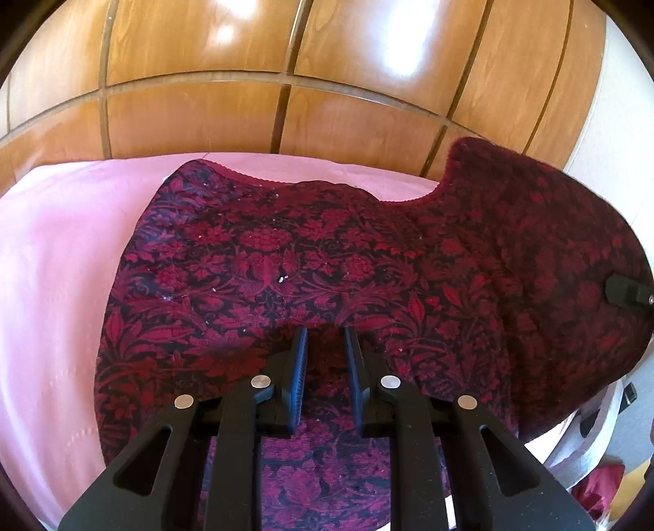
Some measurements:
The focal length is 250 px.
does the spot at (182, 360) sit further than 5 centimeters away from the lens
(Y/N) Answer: Y
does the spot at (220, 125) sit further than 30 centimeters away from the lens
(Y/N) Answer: Y
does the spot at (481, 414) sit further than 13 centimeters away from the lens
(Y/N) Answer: N
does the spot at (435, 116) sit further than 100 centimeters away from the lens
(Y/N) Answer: N
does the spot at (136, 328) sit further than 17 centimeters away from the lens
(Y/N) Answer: N
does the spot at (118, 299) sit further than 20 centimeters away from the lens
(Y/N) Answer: N
